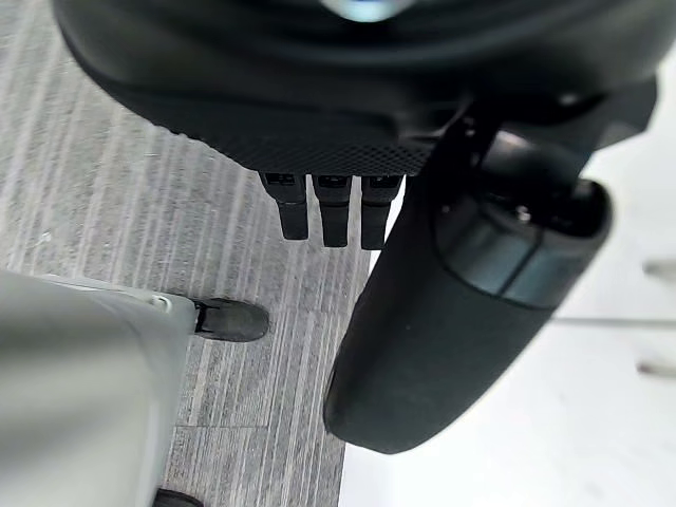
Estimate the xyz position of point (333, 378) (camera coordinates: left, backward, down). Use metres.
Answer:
(0.005, -0.073, 0.026)

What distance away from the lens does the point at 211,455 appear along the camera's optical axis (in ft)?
1.70

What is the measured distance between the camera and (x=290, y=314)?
581 mm

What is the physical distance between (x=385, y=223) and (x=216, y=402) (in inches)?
20.10

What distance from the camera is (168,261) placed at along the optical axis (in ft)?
1.71

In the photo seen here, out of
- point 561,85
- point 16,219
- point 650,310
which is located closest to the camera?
point 561,85

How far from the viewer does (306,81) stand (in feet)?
0.15

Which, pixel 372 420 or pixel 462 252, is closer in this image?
pixel 462 252

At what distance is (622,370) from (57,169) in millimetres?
733

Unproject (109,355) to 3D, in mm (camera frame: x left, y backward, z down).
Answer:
(155, -199, 56)

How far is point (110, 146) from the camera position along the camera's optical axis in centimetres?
51.2

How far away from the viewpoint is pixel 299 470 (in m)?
0.56

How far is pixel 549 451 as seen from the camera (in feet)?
0.80

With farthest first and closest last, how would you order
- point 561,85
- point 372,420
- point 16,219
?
1. point 16,219
2. point 372,420
3. point 561,85

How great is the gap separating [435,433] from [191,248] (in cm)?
55.4

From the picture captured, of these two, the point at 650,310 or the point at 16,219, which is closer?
the point at 650,310

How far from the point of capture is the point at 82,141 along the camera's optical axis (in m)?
0.50

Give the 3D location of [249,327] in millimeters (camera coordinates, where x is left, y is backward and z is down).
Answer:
(180, -545, 105)

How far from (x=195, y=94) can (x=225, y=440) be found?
0.60m

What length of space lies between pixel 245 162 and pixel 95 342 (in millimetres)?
186

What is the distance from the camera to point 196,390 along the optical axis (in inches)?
20.46

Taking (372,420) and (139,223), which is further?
(139,223)

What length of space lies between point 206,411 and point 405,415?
0.56m
